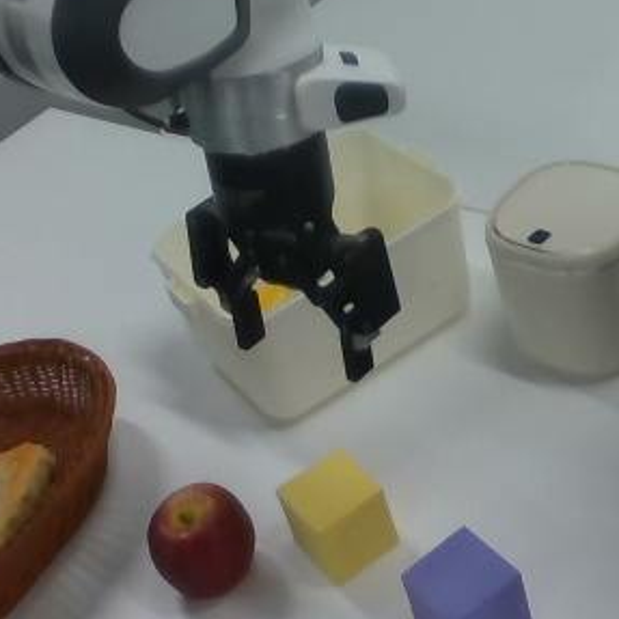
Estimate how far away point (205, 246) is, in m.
0.855
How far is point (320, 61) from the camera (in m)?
0.761
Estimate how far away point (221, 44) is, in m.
0.684
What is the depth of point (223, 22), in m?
0.682
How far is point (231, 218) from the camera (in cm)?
78.5
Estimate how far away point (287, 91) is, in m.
0.741
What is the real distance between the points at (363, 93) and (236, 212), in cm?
10.5
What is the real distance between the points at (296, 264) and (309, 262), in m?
0.008
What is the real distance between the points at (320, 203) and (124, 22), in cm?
19.3
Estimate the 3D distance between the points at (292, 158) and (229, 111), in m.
0.050
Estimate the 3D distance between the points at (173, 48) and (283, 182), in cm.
13.3
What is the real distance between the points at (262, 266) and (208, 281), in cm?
5.6
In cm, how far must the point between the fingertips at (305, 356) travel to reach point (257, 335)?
4.4
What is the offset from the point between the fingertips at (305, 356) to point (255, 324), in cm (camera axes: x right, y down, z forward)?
-3.5, -1.9, 2.2
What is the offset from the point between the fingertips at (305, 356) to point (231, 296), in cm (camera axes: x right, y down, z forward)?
-4.8, -4.0, -0.2
